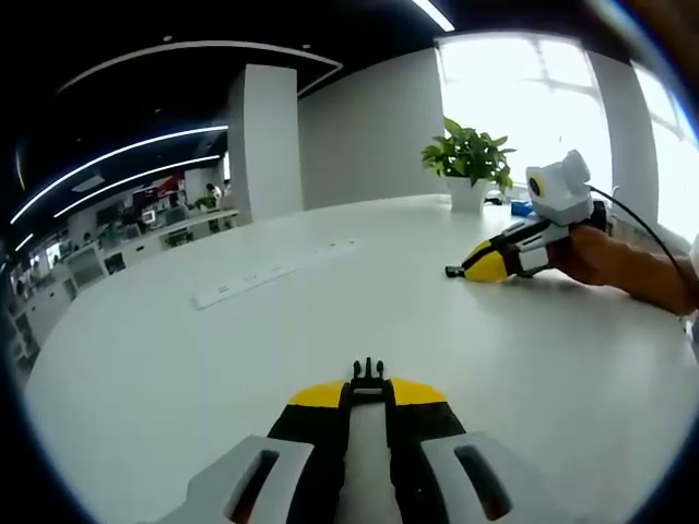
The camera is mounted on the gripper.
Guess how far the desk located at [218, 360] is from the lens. 0.147m or so.
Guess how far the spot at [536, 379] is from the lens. 0.108m or so.
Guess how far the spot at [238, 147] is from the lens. 1.973m or so.
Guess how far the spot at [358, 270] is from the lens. 0.300m or so.
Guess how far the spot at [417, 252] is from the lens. 0.352m or so.
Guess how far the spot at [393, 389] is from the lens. 0.097m or so.
